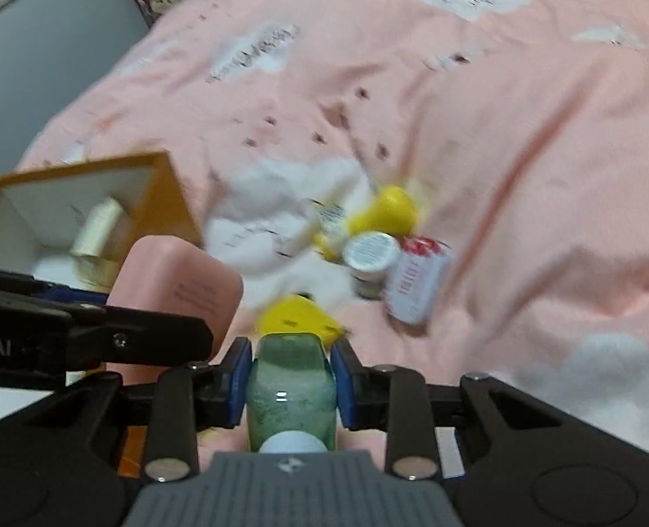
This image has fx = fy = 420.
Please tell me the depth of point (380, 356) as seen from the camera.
28.6 centimeters.
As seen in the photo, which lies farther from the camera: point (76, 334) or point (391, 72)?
Point (391, 72).
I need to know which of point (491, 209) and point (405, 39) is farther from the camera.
Point (405, 39).
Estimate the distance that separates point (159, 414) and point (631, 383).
16.8 centimeters.
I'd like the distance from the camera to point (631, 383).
13.3 centimeters.
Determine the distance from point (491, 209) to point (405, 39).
33.6 centimeters.
